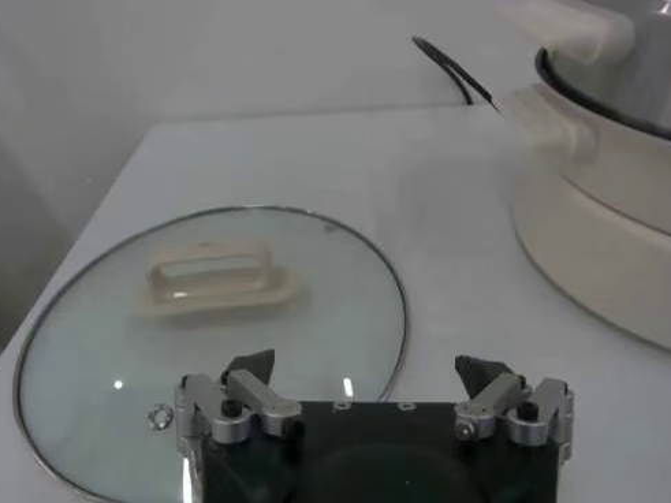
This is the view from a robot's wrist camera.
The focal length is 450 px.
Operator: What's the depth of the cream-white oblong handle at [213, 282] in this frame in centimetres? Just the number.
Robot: 32.1
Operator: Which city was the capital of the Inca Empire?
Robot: Cusco was the capital of the Inca Empire.
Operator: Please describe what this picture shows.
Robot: The picture shows a round glass lid with a cream handle lying on a white surface, with a cream-coloured cooking vessel to the right, a black cable behind, and a gripper in the foreground.
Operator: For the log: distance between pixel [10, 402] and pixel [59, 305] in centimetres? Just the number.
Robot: 8.5
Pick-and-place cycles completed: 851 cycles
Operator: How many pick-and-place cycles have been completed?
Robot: A total of 851 cycles have been completed.
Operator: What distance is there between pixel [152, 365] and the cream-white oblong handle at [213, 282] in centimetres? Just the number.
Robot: 7.1
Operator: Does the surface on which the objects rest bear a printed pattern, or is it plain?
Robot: The surface is plain and pale, with no printed pattern.
